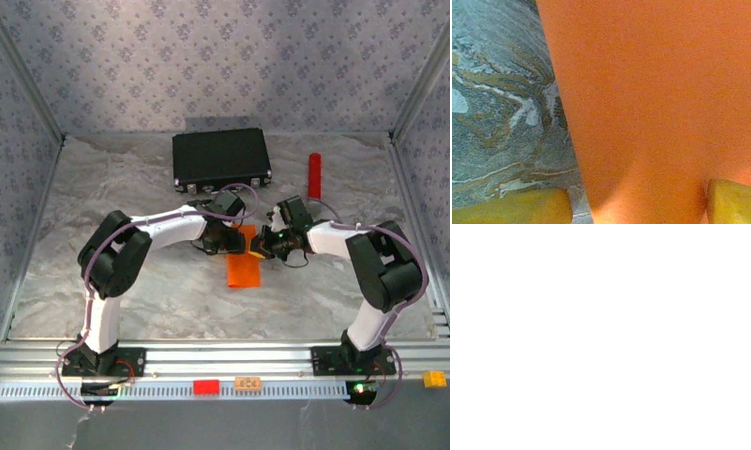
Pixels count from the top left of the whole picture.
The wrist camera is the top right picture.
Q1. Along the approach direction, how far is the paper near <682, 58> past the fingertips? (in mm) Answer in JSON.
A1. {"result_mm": 10}

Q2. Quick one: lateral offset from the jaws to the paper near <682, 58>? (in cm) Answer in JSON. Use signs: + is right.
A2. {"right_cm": 1.5}

